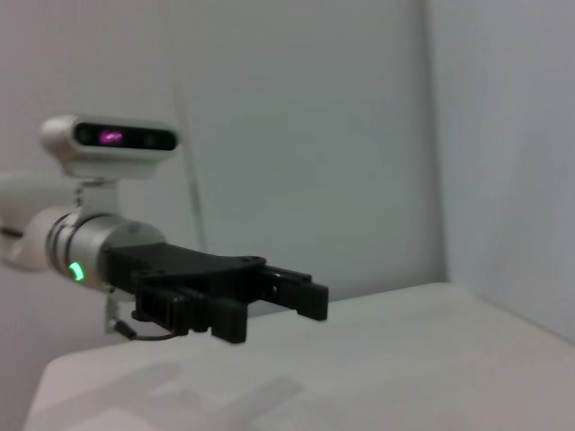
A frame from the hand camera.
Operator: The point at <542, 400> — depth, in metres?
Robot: 0.525 metres
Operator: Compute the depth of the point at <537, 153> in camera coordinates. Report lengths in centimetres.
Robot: 66.5 centimetres
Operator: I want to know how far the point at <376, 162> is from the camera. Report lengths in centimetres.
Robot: 82.3 centimetres
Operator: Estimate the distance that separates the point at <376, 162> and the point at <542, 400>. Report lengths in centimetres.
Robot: 41.0 centimetres
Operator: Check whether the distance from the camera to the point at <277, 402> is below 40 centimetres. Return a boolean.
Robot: false
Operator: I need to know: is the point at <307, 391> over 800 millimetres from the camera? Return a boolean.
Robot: false
